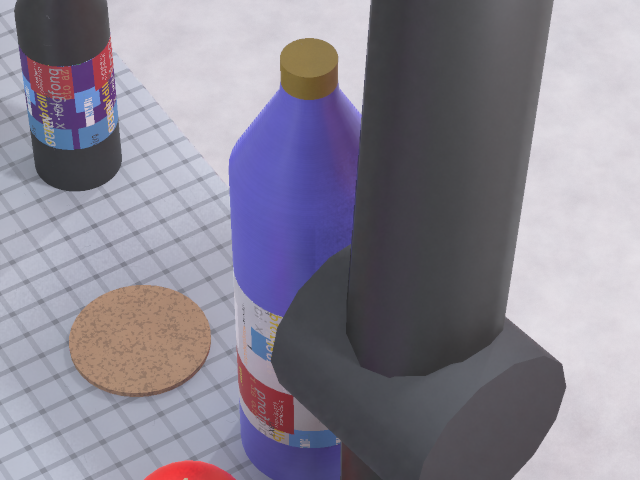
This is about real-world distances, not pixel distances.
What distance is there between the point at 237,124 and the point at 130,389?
1197 mm

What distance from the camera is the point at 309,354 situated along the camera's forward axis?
44.32 inches

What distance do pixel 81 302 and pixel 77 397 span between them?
7.9cm

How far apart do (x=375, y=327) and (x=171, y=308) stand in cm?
37.6

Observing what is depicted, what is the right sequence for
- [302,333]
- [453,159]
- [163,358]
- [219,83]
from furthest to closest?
[219,83], [163,358], [302,333], [453,159]

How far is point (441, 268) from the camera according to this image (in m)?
1.03

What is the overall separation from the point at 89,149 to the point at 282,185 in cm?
34.7

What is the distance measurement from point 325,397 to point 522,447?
0.11 metres

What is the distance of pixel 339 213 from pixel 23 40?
13.49 inches

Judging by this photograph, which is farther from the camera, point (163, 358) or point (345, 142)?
point (163, 358)

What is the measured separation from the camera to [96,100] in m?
1.46

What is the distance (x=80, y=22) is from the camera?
1410mm

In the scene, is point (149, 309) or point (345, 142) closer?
point (345, 142)

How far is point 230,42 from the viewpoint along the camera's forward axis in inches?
104.75

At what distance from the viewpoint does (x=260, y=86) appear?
8.558ft

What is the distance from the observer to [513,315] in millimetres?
2367

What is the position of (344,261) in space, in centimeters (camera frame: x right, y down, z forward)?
(1.2, 1.1, 113.2)

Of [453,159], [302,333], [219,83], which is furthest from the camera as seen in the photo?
[219,83]

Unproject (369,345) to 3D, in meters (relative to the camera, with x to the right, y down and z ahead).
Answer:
(0.024, 0.052, 1.091)

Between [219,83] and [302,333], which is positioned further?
[219,83]

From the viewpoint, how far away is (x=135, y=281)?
1.46 meters

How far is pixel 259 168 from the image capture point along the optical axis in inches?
46.22

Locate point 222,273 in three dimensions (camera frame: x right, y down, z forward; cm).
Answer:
(-6.4, 2.2, 146.2)
